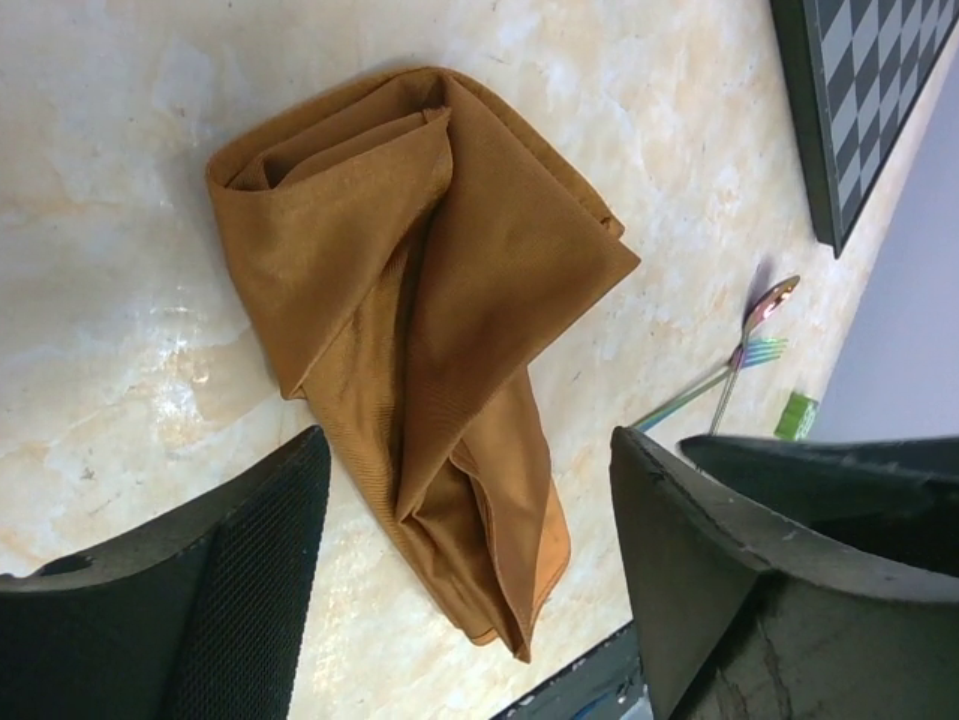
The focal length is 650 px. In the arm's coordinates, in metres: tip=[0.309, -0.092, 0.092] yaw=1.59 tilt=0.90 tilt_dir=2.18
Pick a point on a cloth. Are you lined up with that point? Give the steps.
Cloth: pixel (360, 180)
Going straight down, the gripper lands at: (319, 366)
Gap right in the image ~ 0.012 m
Gap up in the image ~ 0.052 m
Image right, in the arm's axes = (cos(yaw), sin(yaw)) = (cos(1.59), sin(1.59)) = (-0.019, 1.000)
Image up, in the arm's axes = (-sin(yaw), cos(yaw)) = (-1.000, -0.019)
Move = gap right * image right + gap up * image up = 0.012 * (-0.019, 1.000) + 0.052 * (-1.000, -0.019) = (-0.052, 0.011) m
New position = tip + move = (0.309, -0.092) + (-0.052, 0.011) = (0.257, -0.081) m
Length of the move = sqrt((-0.052)**2 + 0.011**2) = 0.053 m
Lined up (within 0.02 m)? 0.053 >= 0.02, so no
